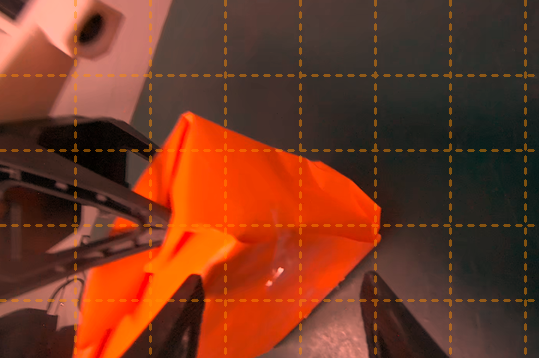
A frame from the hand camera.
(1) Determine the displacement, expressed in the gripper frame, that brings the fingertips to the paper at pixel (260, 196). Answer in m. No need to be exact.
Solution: left by 0.01 m; up by 0.02 m; forward by 0.03 m
